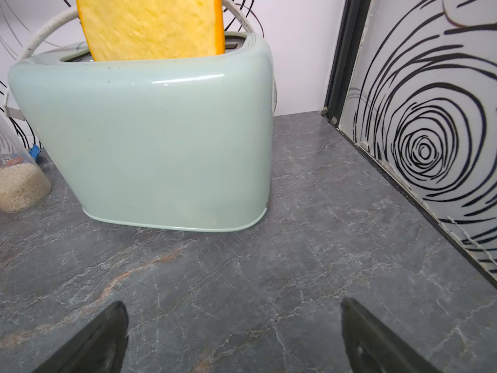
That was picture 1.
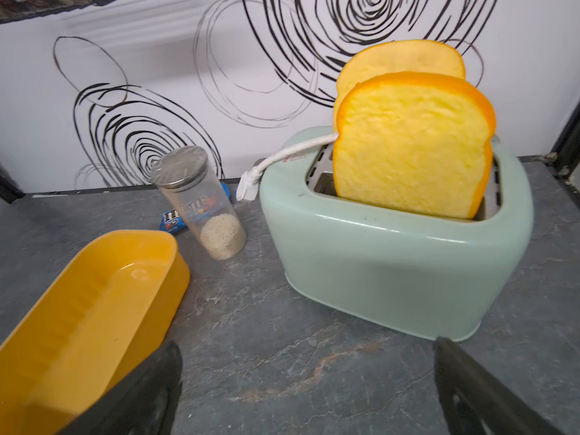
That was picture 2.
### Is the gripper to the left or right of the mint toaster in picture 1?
right

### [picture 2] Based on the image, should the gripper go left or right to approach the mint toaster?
right

